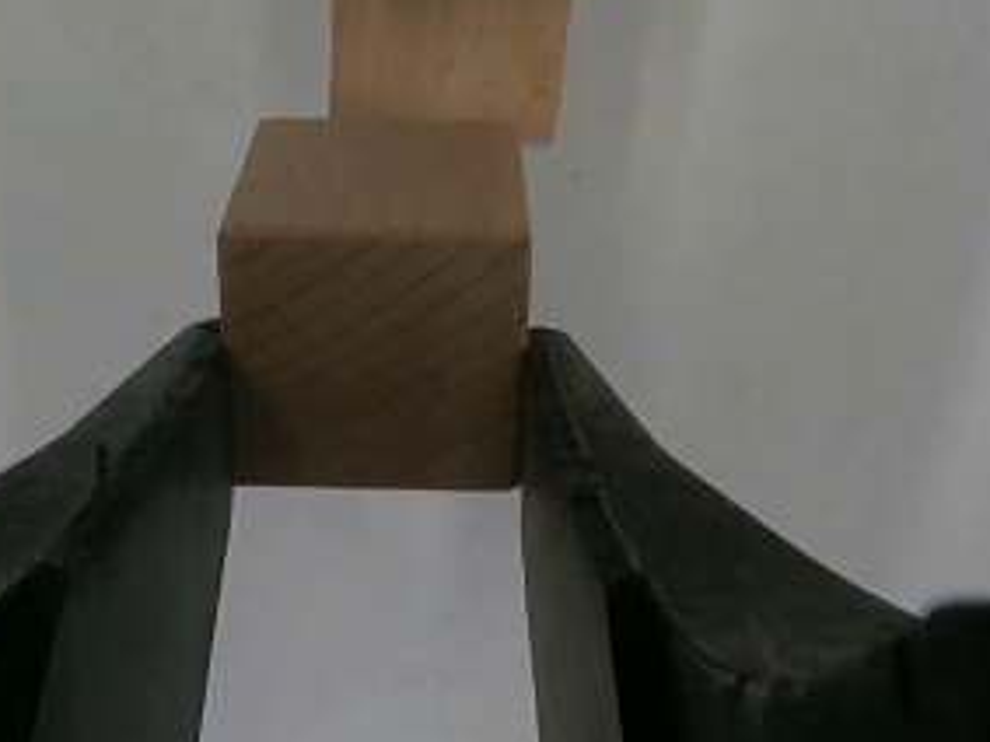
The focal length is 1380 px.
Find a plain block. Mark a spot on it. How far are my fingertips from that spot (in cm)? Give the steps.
Where the fingertips would meet: at (378, 356), depth ≈ 14.9 cm
Plain block: at (372, 288), depth ≈ 13.0 cm
Forward = object depth - fingertip depth = 13.0 - 14.9 = -1.9 cm
Right of the fingertips ≈ 0.0 cm
Down from the fingertips ≈ -0.9 cm
Distance = √(forward² + right² + down²) = √((-1.9)² + 0.0² + (-0.9)²) = 2.1 cm
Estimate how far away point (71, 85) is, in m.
0.259
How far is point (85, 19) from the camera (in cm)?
25.4
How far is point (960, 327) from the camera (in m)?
0.276
